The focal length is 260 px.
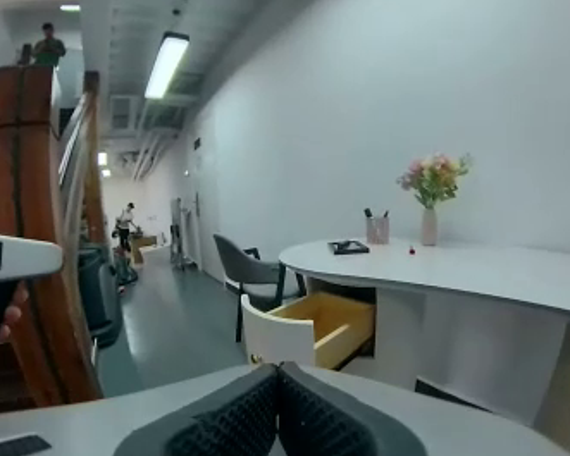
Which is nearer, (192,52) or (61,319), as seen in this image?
(61,319)

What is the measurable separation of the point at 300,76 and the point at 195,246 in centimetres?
322.6

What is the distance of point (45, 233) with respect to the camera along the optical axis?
1.511 feet

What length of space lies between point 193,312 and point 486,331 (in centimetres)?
233.5

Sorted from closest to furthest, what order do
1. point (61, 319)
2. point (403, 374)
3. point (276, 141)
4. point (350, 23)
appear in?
point (61, 319)
point (403, 374)
point (350, 23)
point (276, 141)

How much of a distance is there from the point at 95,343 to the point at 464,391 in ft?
7.370

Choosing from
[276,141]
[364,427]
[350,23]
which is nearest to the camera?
[364,427]

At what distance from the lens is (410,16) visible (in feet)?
3.086

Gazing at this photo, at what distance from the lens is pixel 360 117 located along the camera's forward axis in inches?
50.21

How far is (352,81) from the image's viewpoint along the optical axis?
1.285m

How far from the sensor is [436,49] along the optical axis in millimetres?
889

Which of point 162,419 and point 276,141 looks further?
point 276,141

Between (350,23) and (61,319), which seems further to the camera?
(350,23)

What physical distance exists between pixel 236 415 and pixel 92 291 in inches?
85.33

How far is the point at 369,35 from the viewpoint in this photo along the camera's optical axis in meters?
1.142

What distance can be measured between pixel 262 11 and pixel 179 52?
0.825 m

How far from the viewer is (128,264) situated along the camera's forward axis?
377.5 centimetres

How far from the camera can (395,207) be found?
1.171m

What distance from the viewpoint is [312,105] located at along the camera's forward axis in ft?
5.126

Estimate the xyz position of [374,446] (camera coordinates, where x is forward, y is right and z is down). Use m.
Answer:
(0.056, 0.024, 0.058)

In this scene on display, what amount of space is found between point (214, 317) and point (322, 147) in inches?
68.76

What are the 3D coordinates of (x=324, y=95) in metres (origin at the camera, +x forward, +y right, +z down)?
(1.467, 0.241, -0.796)

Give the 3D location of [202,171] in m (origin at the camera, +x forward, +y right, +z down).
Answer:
(3.455, -1.135, -0.788)
